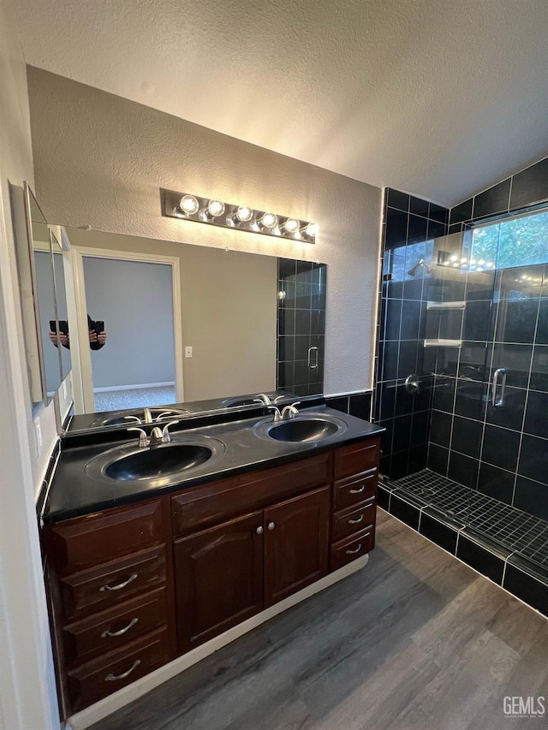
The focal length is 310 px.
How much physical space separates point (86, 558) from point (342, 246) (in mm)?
2131

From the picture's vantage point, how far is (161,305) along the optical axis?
5.38ft

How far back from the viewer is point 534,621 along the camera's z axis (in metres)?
1.54

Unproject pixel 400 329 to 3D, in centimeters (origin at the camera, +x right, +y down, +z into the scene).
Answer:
(103, -29, 254)

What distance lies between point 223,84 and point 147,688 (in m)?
2.51

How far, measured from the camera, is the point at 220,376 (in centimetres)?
181

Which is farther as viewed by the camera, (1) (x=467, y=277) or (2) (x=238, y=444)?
(1) (x=467, y=277)

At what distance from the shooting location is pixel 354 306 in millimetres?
2266

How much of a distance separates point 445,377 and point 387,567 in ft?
5.47

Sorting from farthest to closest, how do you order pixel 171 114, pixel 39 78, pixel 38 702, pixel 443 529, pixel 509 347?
pixel 509 347
pixel 443 529
pixel 171 114
pixel 39 78
pixel 38 702

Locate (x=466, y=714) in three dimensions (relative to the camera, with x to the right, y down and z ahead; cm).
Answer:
(72, 131, 117)

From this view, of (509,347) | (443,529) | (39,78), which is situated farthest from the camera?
(509,347)

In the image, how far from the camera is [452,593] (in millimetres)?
1687

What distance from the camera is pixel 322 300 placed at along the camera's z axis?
2119 mm

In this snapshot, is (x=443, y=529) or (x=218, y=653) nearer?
(x=218, y=653)

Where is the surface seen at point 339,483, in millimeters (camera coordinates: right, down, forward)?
(337, 607, 1600)

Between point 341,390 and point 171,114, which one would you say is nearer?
point 171,114

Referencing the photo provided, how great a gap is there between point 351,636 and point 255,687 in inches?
19.0

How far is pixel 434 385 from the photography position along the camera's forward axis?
2.84 m

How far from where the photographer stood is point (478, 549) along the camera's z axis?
183 cm

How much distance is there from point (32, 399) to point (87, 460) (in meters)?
0.50

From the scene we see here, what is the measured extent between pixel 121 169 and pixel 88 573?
1.61 meters

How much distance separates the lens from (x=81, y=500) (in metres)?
1.00
